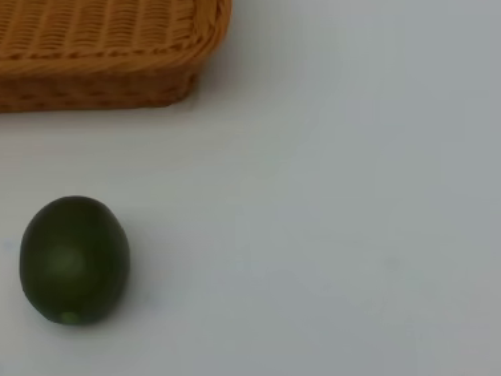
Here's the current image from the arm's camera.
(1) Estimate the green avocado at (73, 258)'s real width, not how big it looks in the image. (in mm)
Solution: 57 mm
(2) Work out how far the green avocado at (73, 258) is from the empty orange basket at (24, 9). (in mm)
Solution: 303 mm
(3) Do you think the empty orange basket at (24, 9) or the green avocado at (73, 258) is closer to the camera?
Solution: The green avocado
